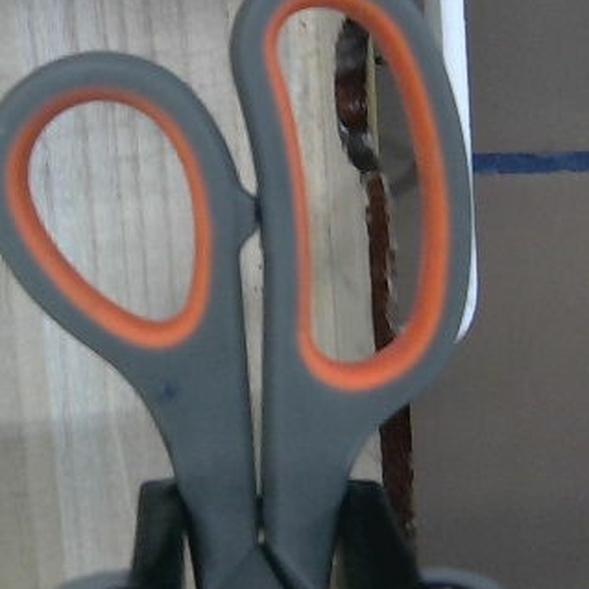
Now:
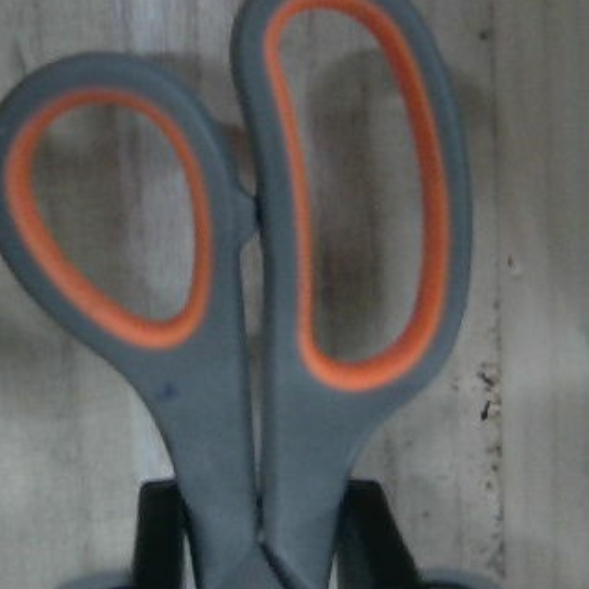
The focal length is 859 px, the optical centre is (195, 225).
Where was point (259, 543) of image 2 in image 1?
moved
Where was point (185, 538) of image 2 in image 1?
on the gripper
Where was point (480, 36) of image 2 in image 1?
out of view
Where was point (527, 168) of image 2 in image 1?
out of view
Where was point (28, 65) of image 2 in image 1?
out of view
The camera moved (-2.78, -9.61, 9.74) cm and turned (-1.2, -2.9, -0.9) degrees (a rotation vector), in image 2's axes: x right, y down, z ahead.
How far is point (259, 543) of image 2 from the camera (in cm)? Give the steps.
In image 1: it moved, so can't triangulate
Estimated depth ≈ 14.3 cm
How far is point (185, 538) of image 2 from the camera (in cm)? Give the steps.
In image 1: it moves with the camera, so can't triangulate
Estimated depth ≈ 14.4 cm
